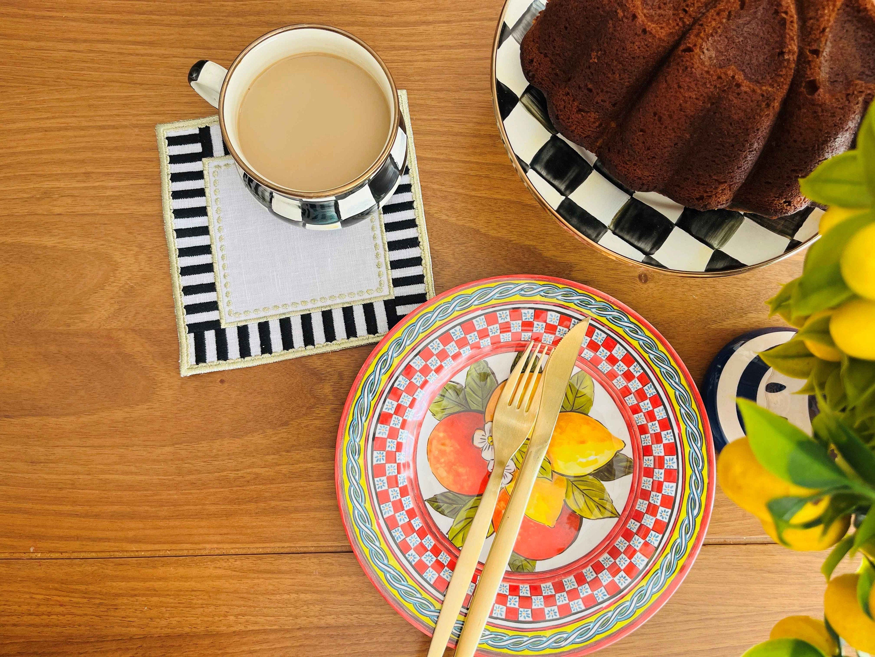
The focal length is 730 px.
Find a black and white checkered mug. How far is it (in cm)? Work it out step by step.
Pixel: (274, 193)
Opposite edges: (246, 47), (372, 214)
Apparent size = √((372 − 246)² + (214 − 47)²) = 209 px
Physical size ≈ 11.3 cm
Depth = focal length × physical size ÷ apparent size = 730 × 11.3 ÷ 209 = 39.5 cm
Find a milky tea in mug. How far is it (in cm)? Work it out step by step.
Pixel: (312, 123)
Opposite edges: (239, 133), (391, 110)
Apparent size = √((391 − 239)² + (133 − 110)²) = 154 px
Physical size ≈ 8.7 cm
Depth = focal length × physical size ÷ apparent size = 730 × 8.7 ÷ 154 = 41.2 cm
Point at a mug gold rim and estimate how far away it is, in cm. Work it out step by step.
Pixel: (297, 191)
Opposite edges: (222, 86), (392, 145)
Apparent size = √((392 − 222)² + (145 − 86)²) = 180 px
Physical size ≈ 9.4 cm
Depth = focal length × physical size ÷ apparent size = 730 × 9.4 ÷ 180 = 38.1 cm
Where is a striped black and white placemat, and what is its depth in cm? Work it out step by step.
Pixel: (282, 330)
Opposite edges: (169, 241), (423, 301)
Apparent size = √((423 − 169)² + (301 − 241)²) = 261 px
Physical size ≈ 16.3 cm
Depth = focal length × physical size ÷ apparent size = 730 × 16.3 ÷ 261 = 45.6 cm
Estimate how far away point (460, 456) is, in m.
0.439
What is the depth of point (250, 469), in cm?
45.3
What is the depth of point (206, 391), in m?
0.455
